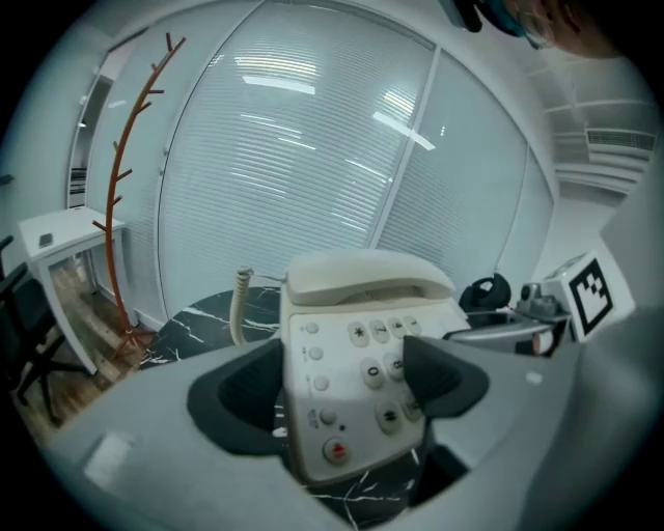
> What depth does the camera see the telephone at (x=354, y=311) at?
Around 4.2 inches.
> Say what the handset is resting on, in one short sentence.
The handset is resting on the telephone's base.
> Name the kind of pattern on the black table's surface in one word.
Marbled
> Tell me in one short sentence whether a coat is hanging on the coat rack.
No, there is no coat hanging on the coat rack.
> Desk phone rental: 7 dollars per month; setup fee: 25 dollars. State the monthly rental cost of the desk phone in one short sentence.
The desk phone rental costs 7 dollars per month.
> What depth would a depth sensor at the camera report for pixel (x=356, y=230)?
Around 28.3 inches.
